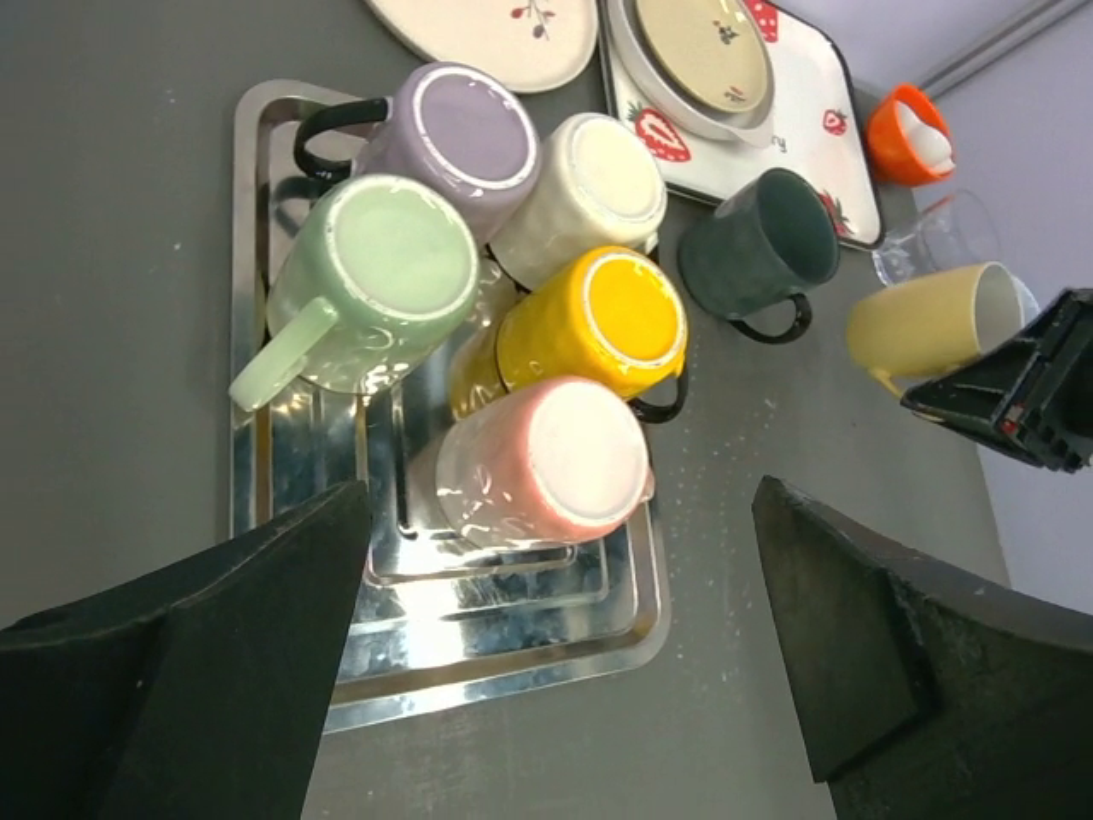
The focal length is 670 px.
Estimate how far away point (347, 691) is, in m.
0.322
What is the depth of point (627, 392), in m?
0.372
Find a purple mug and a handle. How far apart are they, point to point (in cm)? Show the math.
Purple mug: pixel (453, 132), depth ≈ 33.2 cm
Handle: pixel (279, 363), depth ≈ 29.0 cm
Gap in the image plane ≈ 13.7 cm
Depth gap = 33.2 − 29.0 = 4.2 cm
Straight-line distance = √(gap in the image plane² + depth gap²) = √(13.7² + 4.2²) = 14.3 cm
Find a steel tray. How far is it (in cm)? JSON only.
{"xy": [456, 624], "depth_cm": 36.2}
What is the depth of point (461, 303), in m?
0.307
